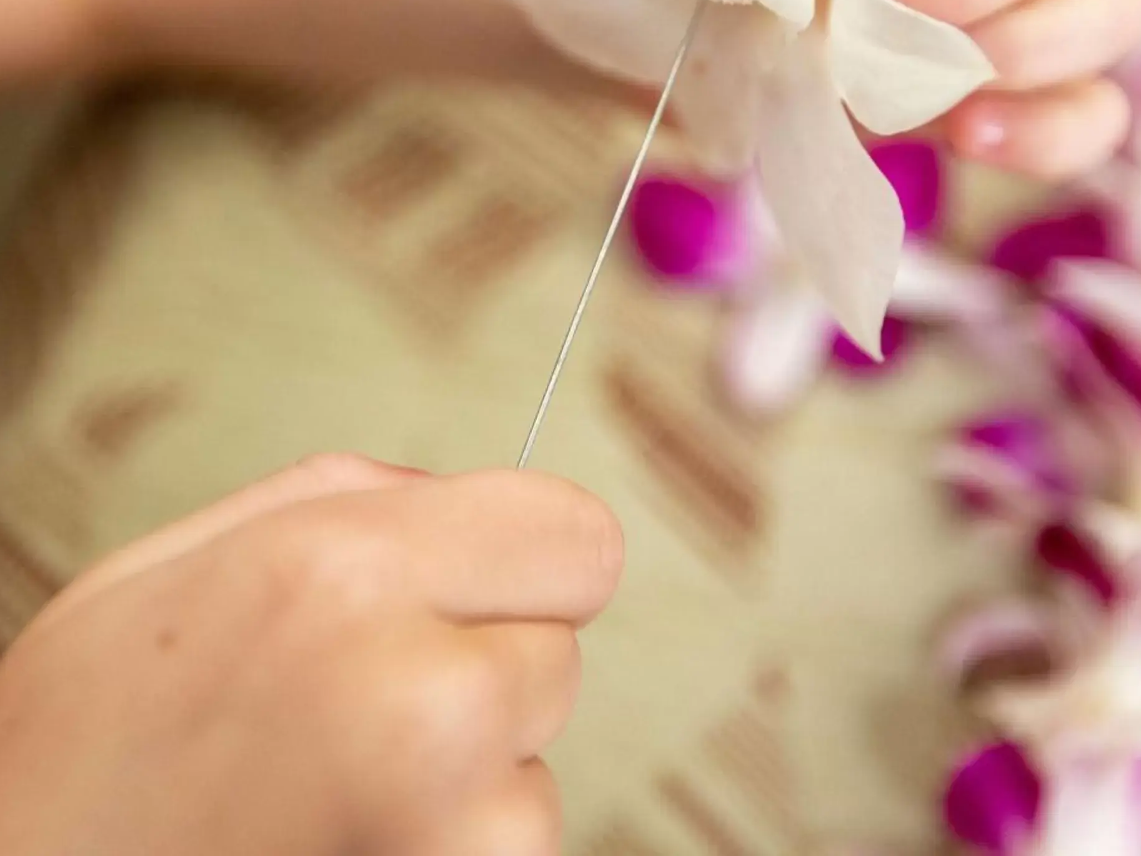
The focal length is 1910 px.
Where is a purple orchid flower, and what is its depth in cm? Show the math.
Pixel: (777, 290)
Endpoints: (646, 264), (1002, 287)
Size in pixels = sqrt((1002 - 646)**2 + (287 - 264)**2) = 357 px
Physical size ~ 5.3 cm
Depth = focal length * physical size / size in pixels = 1910 * 5.3 / 357 = 28.4 cm
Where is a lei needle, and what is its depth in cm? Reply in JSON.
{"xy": [612, 234], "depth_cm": 21.6}
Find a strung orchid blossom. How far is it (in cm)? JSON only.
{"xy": [743, 40], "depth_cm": 20.6}
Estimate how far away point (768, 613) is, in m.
0.26
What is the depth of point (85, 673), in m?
0.18
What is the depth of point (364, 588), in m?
0.17
